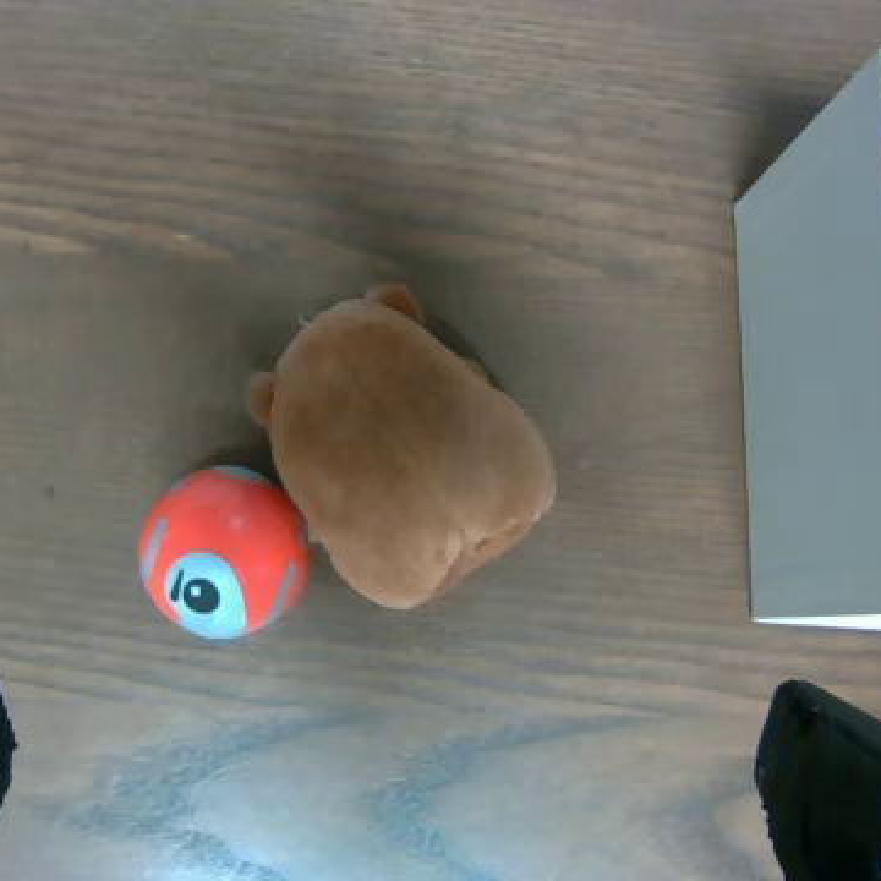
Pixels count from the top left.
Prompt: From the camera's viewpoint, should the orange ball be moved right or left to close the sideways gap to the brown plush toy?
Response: right

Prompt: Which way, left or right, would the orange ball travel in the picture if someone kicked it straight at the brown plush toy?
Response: right

